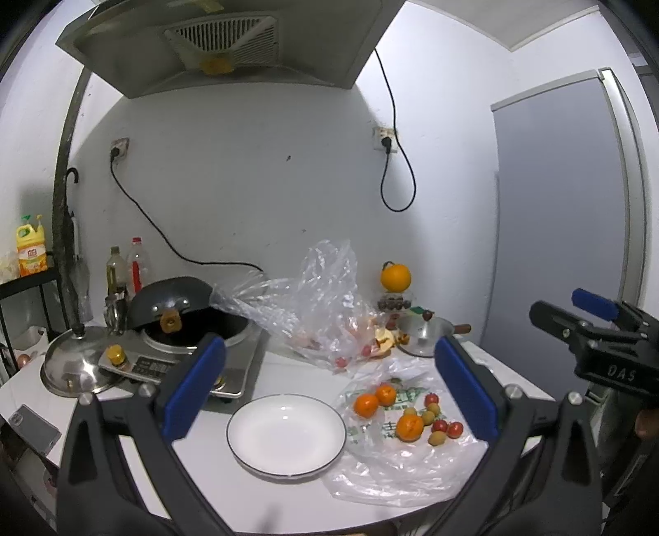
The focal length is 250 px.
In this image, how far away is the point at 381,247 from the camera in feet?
2.814

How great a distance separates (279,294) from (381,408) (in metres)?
0.385

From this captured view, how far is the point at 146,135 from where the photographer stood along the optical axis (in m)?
0.649

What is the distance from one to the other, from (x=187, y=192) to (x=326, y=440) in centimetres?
79.7

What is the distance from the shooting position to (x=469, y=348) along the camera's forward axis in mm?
612

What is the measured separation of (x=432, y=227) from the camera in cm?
88.0

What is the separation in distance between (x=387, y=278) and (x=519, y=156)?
1.967 feet

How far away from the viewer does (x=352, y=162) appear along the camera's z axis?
2.614 feet

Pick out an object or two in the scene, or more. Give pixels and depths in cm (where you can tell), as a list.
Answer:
- wok [185,313]: 50.9 cm
- empty white plate [286,435]: 32.4 cm
- pot lid [72,367]
- fruit [410,427]: 31.2 cm

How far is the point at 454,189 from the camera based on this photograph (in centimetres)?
87.4

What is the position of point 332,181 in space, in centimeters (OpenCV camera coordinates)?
(1.5, -27.7, 79.7)

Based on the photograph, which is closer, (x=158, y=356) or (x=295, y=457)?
(x=295, y=457)

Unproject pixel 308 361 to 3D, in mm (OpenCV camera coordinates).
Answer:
(-47, 228, 574)

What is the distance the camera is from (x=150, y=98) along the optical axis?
62.1 centimetres

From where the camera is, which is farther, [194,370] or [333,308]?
[333,308]

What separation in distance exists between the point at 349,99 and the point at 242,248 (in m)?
0.642

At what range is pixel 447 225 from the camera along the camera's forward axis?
890 millimetres

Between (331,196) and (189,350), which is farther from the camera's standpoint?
(331,196)
